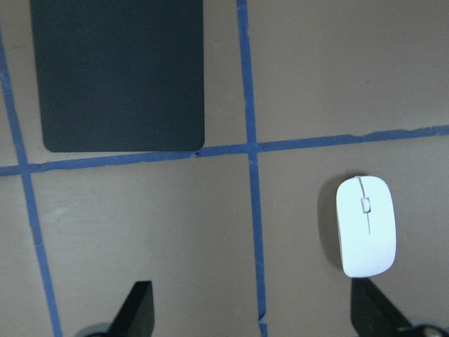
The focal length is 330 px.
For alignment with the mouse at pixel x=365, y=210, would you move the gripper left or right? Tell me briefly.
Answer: From the hand's current position, the mouse at pixel x=365, y=210 is to the right.
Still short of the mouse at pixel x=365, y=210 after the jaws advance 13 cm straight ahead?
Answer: yep
